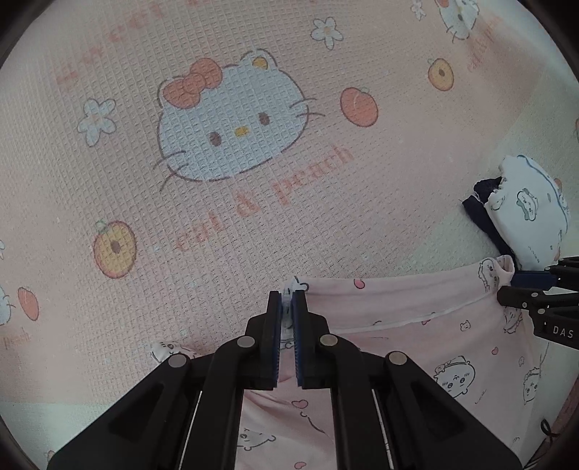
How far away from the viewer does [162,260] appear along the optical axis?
0.635 ft

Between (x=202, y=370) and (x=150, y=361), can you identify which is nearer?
(x=202, y=370)

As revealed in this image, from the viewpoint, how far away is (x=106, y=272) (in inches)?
7.32

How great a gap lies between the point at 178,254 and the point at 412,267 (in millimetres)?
215

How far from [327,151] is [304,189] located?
2.02 inches

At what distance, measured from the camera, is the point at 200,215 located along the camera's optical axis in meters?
0.20

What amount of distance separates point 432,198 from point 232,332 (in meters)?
0.24

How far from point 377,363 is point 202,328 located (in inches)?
6.03

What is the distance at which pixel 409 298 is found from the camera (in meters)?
0.16

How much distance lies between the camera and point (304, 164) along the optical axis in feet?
0.71

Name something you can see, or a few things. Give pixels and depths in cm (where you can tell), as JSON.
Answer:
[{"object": "pink garment", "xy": [416, 325], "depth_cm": 15.8}, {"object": "pink cat-print blanket", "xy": [232, 119]}, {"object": "dark garment", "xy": [478, 206]}]

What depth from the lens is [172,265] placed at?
0.19 m

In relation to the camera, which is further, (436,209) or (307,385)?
(436,209)

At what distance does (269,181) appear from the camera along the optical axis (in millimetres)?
212

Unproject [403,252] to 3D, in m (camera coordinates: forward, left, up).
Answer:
(0.179, -0.103, -0.011)

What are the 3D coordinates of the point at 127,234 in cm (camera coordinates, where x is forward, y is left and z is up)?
(19.1, 16.8, 0.7)

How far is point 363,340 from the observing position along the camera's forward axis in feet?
0.50

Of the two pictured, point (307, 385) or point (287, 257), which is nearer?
point (307, 385)
